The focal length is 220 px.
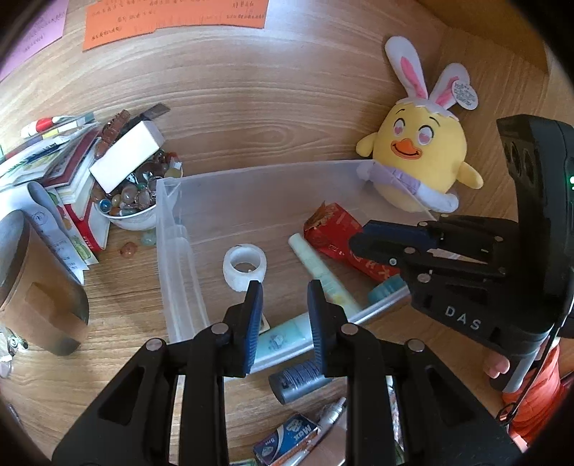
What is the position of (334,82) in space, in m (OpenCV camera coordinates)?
(0.067, -0.209, 0.251)

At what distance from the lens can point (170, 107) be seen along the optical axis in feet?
0.65

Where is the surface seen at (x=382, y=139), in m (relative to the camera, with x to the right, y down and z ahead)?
(0.145, -0.140, 0.293)

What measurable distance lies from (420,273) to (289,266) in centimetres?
13.7

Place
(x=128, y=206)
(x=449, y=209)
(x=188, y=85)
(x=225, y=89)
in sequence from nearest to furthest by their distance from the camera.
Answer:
(x=128, y=206) → (x=188, y=85) → (x=225, y=89) → (x=449, y=209)

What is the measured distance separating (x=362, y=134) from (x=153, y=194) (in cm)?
33.1

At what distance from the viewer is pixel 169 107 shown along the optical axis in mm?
197

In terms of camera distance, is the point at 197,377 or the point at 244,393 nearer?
the point at 197,377

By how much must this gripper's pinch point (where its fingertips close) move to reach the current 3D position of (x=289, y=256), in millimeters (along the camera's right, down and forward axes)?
(3, -9, 98)

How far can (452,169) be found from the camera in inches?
9.17

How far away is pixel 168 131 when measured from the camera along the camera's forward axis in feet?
0.71

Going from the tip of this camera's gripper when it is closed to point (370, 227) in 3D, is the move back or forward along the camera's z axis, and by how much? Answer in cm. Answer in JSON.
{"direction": "forward", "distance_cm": 2.8}

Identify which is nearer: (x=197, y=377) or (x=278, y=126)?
(x=197, y=377)

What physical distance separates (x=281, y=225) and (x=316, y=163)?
0.266 feet

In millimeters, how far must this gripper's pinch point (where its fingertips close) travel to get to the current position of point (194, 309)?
86

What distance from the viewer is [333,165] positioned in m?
0.24

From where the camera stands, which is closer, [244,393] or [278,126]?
[244,393]

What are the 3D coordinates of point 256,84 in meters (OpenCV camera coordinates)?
(-0.037, -0.178, 0.222)

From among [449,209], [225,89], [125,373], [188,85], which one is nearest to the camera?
[125,373]

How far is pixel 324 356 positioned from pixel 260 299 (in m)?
0.05

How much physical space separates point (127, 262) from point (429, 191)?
14.40 inches

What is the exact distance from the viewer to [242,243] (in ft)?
0.76

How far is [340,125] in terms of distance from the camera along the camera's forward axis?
1.026 ft

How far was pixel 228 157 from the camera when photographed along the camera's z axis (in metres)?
0.28

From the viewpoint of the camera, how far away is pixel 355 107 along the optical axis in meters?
0.29

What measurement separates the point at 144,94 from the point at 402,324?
37.6 centimetres

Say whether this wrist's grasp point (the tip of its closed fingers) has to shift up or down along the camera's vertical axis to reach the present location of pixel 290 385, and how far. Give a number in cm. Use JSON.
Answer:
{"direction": "down", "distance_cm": 7.0}
